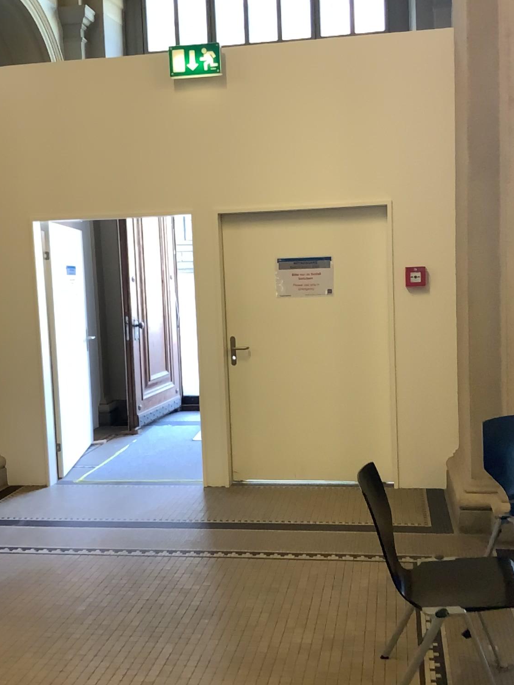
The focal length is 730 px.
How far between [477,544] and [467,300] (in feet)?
4.50

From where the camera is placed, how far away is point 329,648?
3.04 meters

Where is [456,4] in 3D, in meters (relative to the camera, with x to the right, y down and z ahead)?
(1.16, -1.95, 4.18)

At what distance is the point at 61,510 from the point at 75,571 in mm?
1030

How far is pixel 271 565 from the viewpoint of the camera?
154 inches

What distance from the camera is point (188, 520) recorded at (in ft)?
15.2

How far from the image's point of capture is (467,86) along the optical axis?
13.6 feet

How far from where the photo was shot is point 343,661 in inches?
115

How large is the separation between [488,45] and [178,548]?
3.30 metres

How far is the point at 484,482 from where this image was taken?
4200 mm

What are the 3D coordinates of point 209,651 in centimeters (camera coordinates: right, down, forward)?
(-20, 127, 305)

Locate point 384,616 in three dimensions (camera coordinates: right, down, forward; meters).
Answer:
(0.57, 1.23, 3.29)

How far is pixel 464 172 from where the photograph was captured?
425 centimetres

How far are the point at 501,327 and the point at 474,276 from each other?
1.10 feet

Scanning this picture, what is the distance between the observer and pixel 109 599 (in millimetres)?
3578

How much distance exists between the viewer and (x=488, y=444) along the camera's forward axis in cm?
394
